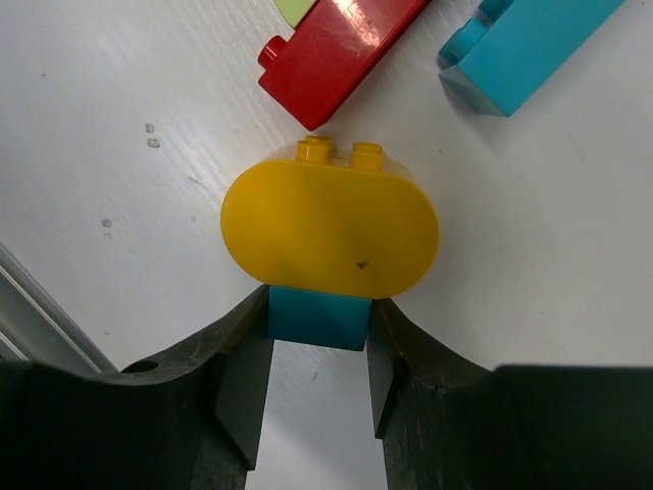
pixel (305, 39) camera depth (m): 0.098
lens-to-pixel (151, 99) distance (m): 0.136
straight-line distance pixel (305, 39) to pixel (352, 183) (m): 0.037
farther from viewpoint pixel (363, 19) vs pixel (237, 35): pixel (237, 35)
